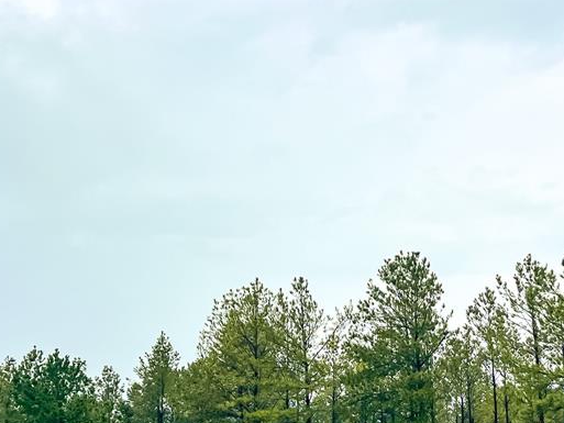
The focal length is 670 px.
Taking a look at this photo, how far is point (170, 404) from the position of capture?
51567 mm

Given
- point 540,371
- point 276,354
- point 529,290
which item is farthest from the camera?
point 276,354

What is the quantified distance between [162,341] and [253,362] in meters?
17.4

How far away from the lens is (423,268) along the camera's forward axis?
31548mm

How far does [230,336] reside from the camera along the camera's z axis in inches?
1488

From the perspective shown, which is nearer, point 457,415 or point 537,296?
point 537,296

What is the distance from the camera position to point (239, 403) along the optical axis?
39.0 m

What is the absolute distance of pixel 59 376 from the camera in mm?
48385

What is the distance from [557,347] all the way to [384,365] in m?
8.01

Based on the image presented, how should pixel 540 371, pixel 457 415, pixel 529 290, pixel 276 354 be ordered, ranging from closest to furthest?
pixel 540 371
pixel 529 290
pixel 276 354
pixel 457 415

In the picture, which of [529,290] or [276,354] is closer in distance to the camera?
[529,290]

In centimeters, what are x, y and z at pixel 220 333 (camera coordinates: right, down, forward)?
(-362, 736, 3964)

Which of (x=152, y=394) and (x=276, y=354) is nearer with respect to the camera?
(x=276, y=354)

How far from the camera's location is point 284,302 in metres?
37.6

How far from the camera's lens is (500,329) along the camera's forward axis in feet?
111

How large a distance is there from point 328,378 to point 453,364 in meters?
6.62

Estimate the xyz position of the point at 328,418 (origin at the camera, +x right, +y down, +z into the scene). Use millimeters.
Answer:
(3589, 16131, 50286)

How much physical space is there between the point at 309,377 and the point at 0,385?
3746 centimetres

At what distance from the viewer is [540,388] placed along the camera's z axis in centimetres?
2587

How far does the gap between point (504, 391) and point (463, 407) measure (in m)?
17.1

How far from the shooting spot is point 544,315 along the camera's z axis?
88.6 ft

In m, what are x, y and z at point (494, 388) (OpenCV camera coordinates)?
(13.47, 11.26, 40.36)

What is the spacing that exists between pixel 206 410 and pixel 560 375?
29177 millimetres
